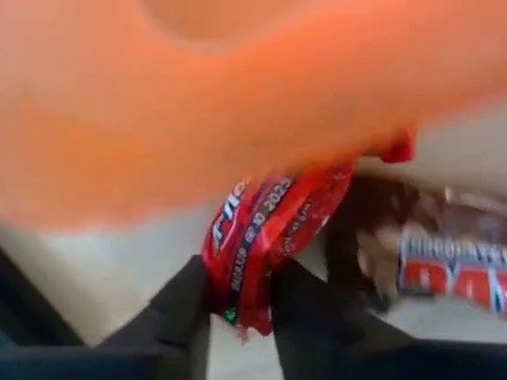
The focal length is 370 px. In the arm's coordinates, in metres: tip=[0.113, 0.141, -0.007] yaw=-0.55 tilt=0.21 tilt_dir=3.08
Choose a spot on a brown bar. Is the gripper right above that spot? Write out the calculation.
Brown bar: pixel (475, 276)
Where the gripper would land: (242, 274)
Error right in the picture ≈ 0.052 m
Error up in the picture ≈ 0.017 m
Picture right, in the arm's axes = (cos(yaw), sin(yaw)) = (cos(-0.55), sin(-0.55)) = (0.853, -0.523)
Picture up, in the arm's axes = (-sin(yaw), cos(yaw)) = (0.523, 0.853)
Move = error right × picture right + error up × picture up = 0.052 × (0.853, -0.523) + 0.017 × (0.523, 0.853) = (0.053, -0.013) m
New position = tip + move = (0.113, 0.141) + (0.053, -0.013) = (0.166, 0.128) m
Length of the move = √(0.053² + (-0.013)²) = 0.055 m
Lined up (within 0.02 m)? 0.055 ≥ 0.02, so no
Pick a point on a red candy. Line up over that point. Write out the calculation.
Red candy: pixel (265, 234)
Where the gripper would land: (242, 274)
Error right in the picture ≈ 0.006 m
Error up in the picture ≈ 0.025 m
Picture right, in the arm's axes = (cos(yaw), sin(yaw)) = (cos(-0.55), sin(-0.55)) = (0.853, -0.523)
Picture up, in the arm's axes = (-sin(yaw), cos(yaw)) = (0.523, 0.853)
Move = error right × picture right + error up × picture up = 0.006 × (0.853, -0.523) + 0.025 × (0.523, 0.853) = (0.018, 0.018) m
New position = tip + move = (0.113, 0.141) + (0.018, 0.018) = (0.131, 0.159) m
Length of the move = √(0.018² + 0.018²) = 0.025 m
Lined up before the move (within 0.02 m)? 0.025 ≥ 0.02, so no
